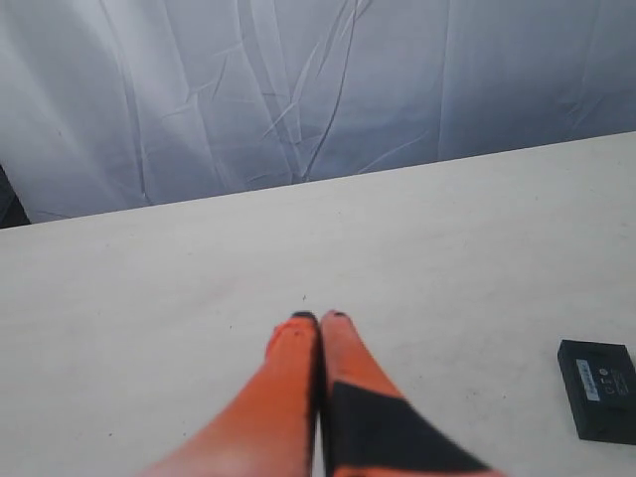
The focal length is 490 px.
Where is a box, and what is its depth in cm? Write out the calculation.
Pixel: (602, 390)
Edge pixels: (596, 343), (596, 440)
Size in pixels = 440 - 343 = 97 px
True size ≈ 8.4 cm
Depth = focal length · true size / size in pixels = 490 · 8.4 / 97 = 42.4 cm
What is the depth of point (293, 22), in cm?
70.3
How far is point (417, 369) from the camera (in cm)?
44.6
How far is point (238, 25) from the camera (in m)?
0.692
